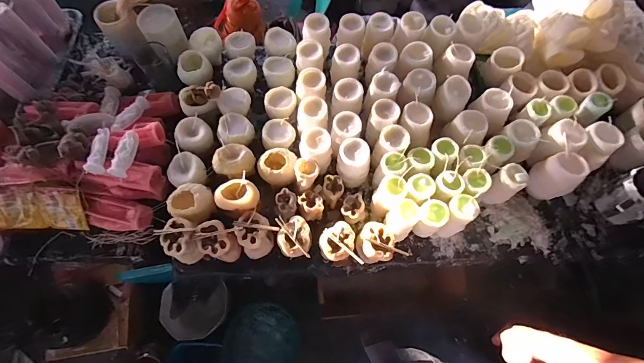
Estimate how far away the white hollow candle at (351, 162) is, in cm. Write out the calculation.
Edge pixels: (353, 137), (353, 188)
True size ~ 10.6 cm
Apparent size = 188 - 137 = 51 px
Focal length ~ 330 px
Distance = focal length * true size / apparent size = 330 * 10.6 / 51 = 68.6 cm
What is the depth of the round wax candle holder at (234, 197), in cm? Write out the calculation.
Edge pixels: (213, 196), (260, 196)
True size ~ 9.0 cm
Apparent size = 260 - 213 = 47 px
Distance = focal length * true size / apparent size = 330 * 9.0 / 47 = 63.2 cm
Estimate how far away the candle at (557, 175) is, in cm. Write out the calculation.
Edge pixels: (526, 191), (586, 161)
True size ~ 14.0 cm
Apparent size = sqrt((586 - 526)**2 + (191 - 161)**2) = 67 px
Distance = focal length * true size / apparent size = 330 * 14.0 / 67 = 69.0 cm
